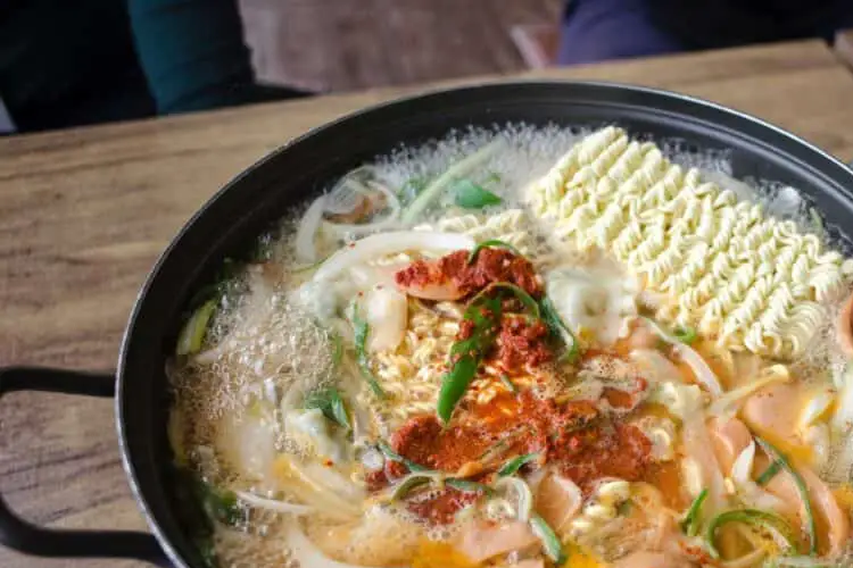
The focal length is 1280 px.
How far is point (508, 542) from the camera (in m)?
0.441
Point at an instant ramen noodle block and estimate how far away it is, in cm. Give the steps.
Position in the image: (693, 245)
Opposite edges: (553, 166), (828, 318)
Apparent span = √((828 − 553)² + (318 − 166)²) = 314 px
Physical span ≈ 12.8 cm
Distance from the camera = focal length × physical span ÷ apparent span = 1280 × 12.8 ÷ 314 = 52.2 cm
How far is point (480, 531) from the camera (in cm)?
44.4
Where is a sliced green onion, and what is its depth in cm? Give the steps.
Position in the image: (798, 491)
Opposite edges: (760, 436), (816, 556)
Apparent span = √((816 − 760)² + (556 − 436)²) = 132 px
Physical span ≈ 4.7 cm
Distance from the camera = focal length × physical span ÷ apparent span = 1280 × 4.7 ÷ 132 = 45.6 cm
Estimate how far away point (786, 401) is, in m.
0.488
